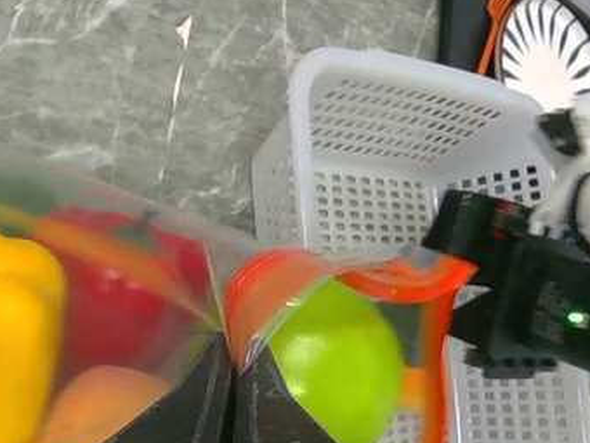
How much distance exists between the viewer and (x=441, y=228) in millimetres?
372

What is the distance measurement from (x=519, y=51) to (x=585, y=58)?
12.1 centimetres

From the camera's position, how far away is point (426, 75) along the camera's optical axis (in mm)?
457

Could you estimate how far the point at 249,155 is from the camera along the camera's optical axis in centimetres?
49.2

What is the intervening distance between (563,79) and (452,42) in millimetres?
194

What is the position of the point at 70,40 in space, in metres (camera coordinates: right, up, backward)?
(-0.139, 0.111, -0.424)

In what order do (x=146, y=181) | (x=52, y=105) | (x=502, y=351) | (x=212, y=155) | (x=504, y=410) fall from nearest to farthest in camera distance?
(x=502, y=351) < (x=52, y=105) < (x=146, y=181) < (x=212, y=155) < (x=504, y=410)

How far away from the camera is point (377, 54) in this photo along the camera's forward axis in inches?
16.98

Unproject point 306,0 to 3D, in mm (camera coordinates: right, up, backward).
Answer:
(8, 174, -554)

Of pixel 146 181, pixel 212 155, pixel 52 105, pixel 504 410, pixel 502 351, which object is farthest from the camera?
pixel 504 410

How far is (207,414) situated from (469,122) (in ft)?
1.533

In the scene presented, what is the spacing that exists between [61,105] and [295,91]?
5.66 inches

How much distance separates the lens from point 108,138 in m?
0.427

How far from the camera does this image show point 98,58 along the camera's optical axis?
0.433 metres

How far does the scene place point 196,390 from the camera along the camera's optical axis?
0.107 meters

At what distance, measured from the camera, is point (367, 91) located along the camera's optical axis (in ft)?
1.481

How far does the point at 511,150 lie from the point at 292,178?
22.5 centimetres

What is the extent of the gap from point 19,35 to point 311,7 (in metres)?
0.239

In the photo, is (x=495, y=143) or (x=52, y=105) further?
(x=495, y=143)

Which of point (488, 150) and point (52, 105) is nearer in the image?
point (52, 105)

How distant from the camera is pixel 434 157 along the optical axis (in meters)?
0.570

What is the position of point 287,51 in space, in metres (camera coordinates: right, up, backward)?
(-0.007, 0.129, -0.531)

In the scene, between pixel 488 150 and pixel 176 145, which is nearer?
pixel 176 145
